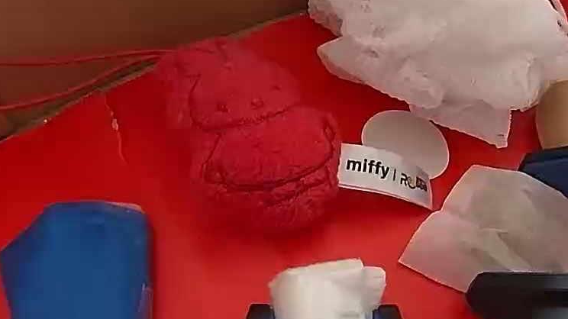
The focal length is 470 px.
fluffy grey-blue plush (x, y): Fluffy grey-blue plush not visible
